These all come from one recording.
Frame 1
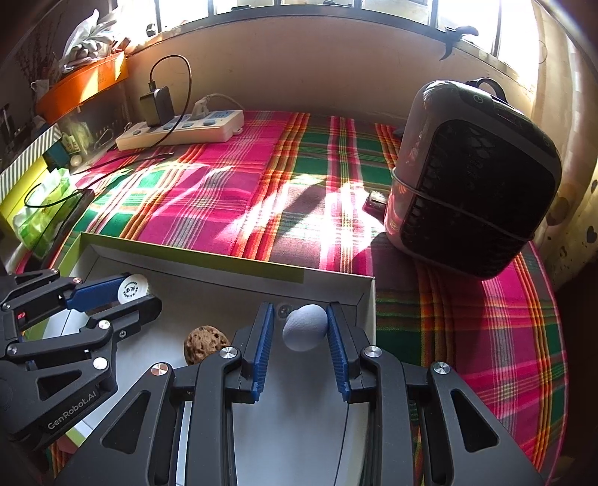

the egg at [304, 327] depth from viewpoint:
4.1 in.
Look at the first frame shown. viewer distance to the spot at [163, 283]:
5.9 in.
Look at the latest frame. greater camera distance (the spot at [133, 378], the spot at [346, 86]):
The spot at [346, 86].
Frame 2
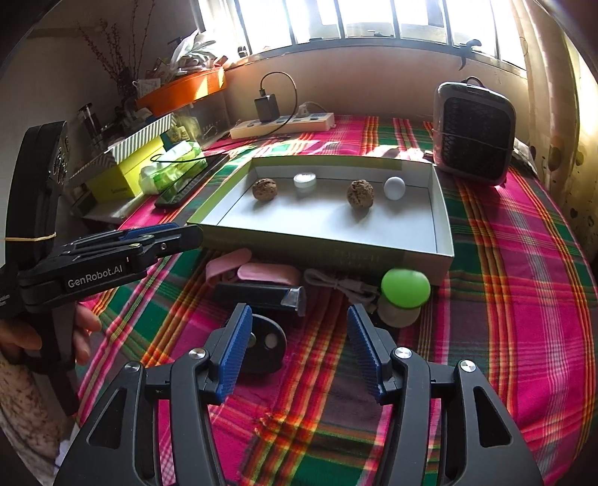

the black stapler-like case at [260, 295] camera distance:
6.1 in.
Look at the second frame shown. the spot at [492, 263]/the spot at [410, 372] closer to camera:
The spot at [410, 372].
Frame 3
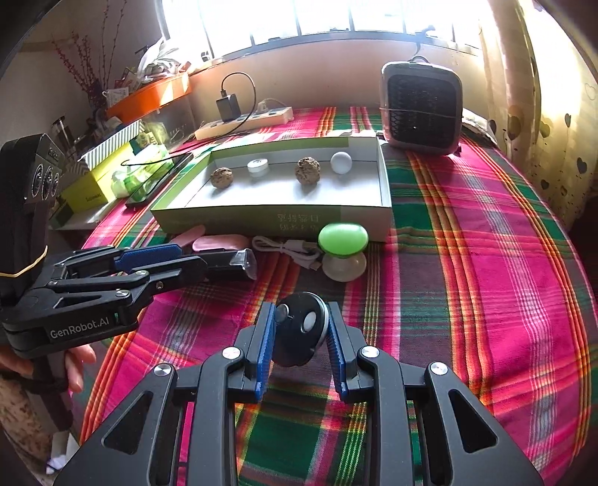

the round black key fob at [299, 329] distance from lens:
4.2 in.
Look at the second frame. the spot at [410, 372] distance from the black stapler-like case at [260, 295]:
4.4 in.
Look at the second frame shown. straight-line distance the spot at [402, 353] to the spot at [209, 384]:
2.8 in.
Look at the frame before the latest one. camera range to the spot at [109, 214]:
16.2 in.
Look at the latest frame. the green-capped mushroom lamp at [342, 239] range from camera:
5.8 in.
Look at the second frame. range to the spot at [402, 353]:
2.9 in.
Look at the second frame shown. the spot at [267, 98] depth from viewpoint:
17.3 in.
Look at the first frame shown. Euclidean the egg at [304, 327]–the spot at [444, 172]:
4.4 in.
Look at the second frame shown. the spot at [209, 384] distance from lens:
2.6 in.
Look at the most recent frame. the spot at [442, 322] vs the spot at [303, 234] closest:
The spot at [442, 322].
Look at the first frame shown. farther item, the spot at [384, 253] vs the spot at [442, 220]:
The spot at [384, 253].
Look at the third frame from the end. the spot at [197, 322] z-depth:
5.2 in.
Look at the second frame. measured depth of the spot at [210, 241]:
8.8 in.
